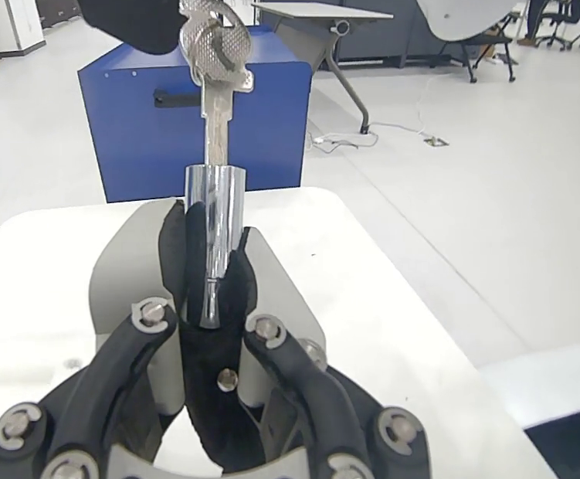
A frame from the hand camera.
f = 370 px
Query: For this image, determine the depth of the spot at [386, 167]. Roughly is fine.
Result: 2.3 m.
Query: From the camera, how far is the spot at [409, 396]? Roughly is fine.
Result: 0.4 m.
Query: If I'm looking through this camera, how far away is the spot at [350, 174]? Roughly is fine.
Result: 2.2 m.
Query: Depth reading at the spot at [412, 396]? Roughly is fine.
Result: 0.4 m.
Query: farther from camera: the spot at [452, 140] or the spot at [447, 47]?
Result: The spot at [447, 47].
